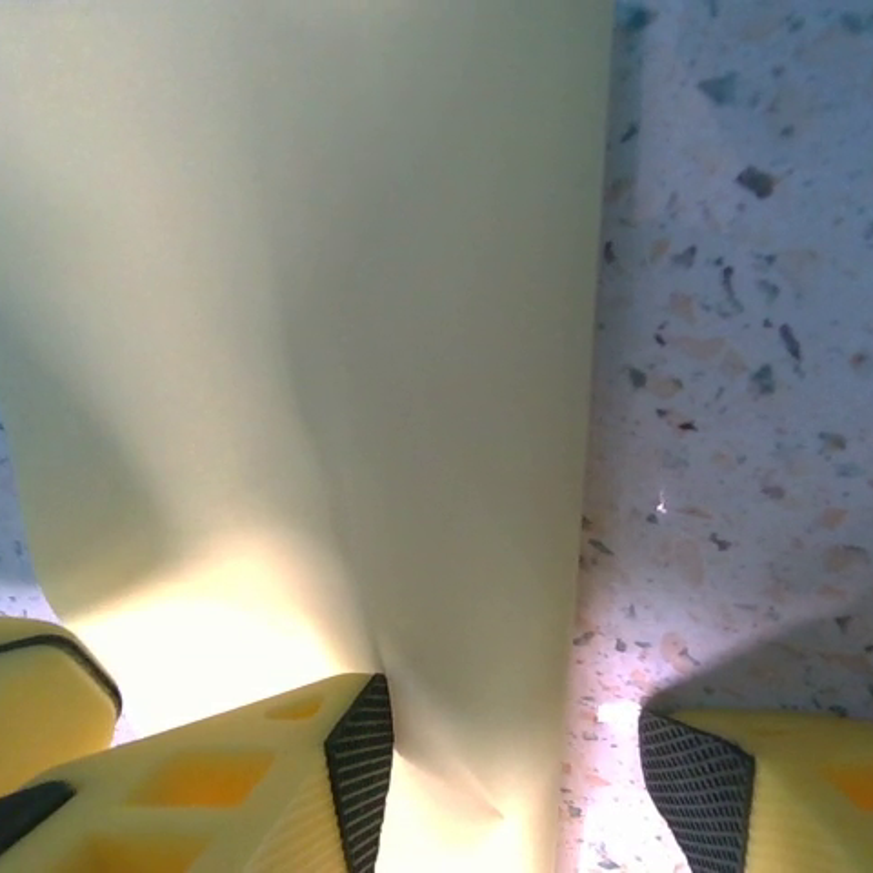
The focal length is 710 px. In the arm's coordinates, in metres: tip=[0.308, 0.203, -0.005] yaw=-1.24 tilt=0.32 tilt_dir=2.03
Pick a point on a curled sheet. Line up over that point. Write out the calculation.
Curled sheet: at (271, 246)
Where the gripper would land: (542, 708)
Error right in the image ≈ -0.027 m
Error up in the image ≈ 0.059 m
Image right, in the arm's axes = (cos(yaw), sin(yaw)) = (cos(-1.24), sin(-1.24)) = (0.325, -0.946)
Image up, in the arm's axes = (-sin(yaw), cos(yaw)) = (0.946, 0.325)
Move = error right · image right + error up · image up = -0.027 · (0.325, -0.946) + 0.059 · (0.946, 0.325) = (0.047, 0.045) m
New position = tip + move = (0.308, 0.203) + (0.047, 0.045) = (0.355, 0.248) m
Length of the move = √(0.047² + 0.045²) = 0.065 m
Lined up already (within 0.02 m)? 0.065 ≥ 0.02, so no
